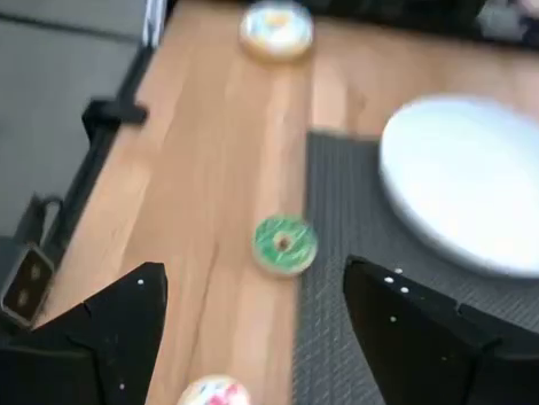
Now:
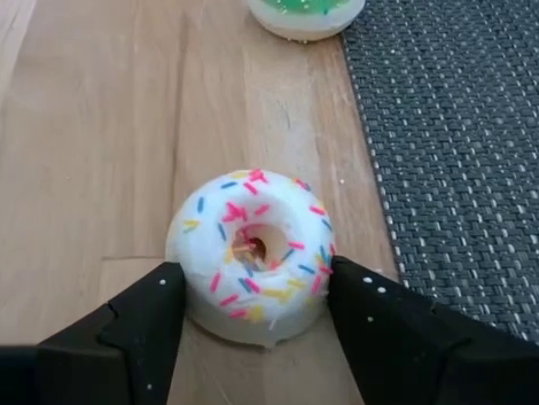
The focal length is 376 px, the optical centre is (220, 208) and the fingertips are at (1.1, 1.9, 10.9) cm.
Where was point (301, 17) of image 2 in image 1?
[275, 266]
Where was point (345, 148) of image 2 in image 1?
[283, 344]
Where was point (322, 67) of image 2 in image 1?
[283, 293]
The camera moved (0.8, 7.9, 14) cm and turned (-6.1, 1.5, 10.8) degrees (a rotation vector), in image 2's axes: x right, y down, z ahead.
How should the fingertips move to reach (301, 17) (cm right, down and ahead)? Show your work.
In image 1: (275, 266)
Lens distortion: small
Corrected for the turn = (275, 266) rotated by (6.1, -1.5, -10.8) degrees = (271, 215)
Shift in y = 215 - 17 = 198 px
Pixels from centre = 215 - 208 = 7 px
Depth = (focal length * move down - pixels from centre * move ahead) / shift = (376 * 7.9 - 7 * 14) / 198 = (2970.4 - 98) / 198 = 2872.4 / 198 = 14.5 cm
Right of the camera = (x - centre x) * depth / focal length = (301 - 220) * 14.5 / 376 = 3.1 cm
Down from the camera = (y - centre y) * depth / focal length = (17 - 208) * 14.5 / 376 = -7.4 cm
Offset = (right, down, depth) - fingertips = (3.1, -7.4, 14.5) - (1.1, 1.9, 10.9) = (2.0, -9.3, 3.6) cm
If I closed now, would that point be between the fingertips? no
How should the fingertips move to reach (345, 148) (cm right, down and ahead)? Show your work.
In image 1: (283, 344)
Lens distortion: small
Corrected for the turn = (283, 344) rotated by (6.1, -1.5, -10.8) degrees = (291, 287)
Shift in y = 287 - 148 = 139 px
Pixels from centre = 287 - 208 = 79 px
Depth = (focal length * move down - pixels from centre * move ahead) / shift = (376 * 7.9 - 79 * 14) / 139 = (2970.4 - 1106) / 139 = 1864.4 / 139 = 13.4 cm
Right of the camera = (x - centre x) * depth / focal length = (345 - 220) * 13.4 / 376 = 4.5 cm
Down from the camera = (y - centre y) * depth / focal length = (148 - 208) * 13.4 / 376 = -2.1 cm
Offset = (right, down, depth) - fingertips = (4.5, -2.1, 13.4) - (1.1, 1.9, 10.9) = (3.4, -4.0, 2.5) cm
If I closed now, would that point be between the fingertips? no
